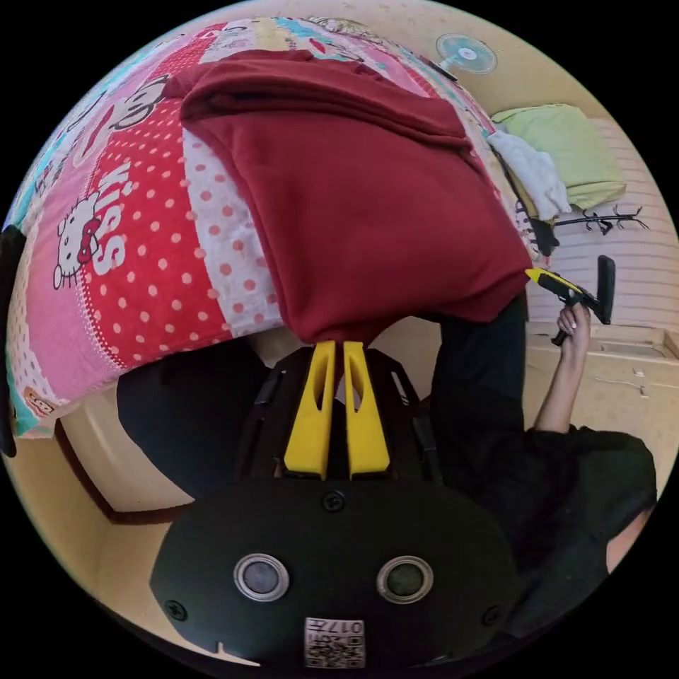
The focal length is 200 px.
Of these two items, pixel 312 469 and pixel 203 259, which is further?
pixel 203 259

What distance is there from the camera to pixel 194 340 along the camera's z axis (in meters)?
0.138

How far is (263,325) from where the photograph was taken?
0.170 meters

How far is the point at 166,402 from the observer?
0.429 feet

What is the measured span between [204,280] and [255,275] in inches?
1.55

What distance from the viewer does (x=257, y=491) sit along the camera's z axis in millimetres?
46

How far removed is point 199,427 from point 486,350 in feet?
1.599

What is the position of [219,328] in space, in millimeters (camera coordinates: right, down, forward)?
(-99, -15, 145)

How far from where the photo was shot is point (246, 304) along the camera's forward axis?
5.70 inches

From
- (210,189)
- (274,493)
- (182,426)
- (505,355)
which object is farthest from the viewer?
(505,355)

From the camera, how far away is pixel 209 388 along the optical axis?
0.155 metres

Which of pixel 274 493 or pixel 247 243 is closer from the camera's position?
pixel 274 493

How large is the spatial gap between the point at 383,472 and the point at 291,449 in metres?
0.034

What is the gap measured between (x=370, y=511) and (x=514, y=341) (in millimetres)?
488

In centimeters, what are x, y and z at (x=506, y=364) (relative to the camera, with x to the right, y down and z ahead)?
(35.1, 3.8, 33.6)

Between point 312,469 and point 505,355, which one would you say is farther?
point 505,355

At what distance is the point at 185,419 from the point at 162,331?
78 mm

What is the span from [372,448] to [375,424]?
0.010m

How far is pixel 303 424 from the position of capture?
74mm

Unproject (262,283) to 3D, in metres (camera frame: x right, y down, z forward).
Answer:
(-0.062, -0.049, 0.143)

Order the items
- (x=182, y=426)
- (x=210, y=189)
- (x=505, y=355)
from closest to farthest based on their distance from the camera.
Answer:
1. (x=210, y=189)
2. (x=182, y=426)
3. (x=505, y=355)

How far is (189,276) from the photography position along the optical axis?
0.368ft

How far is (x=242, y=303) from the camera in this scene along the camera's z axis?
14.2 centimetres
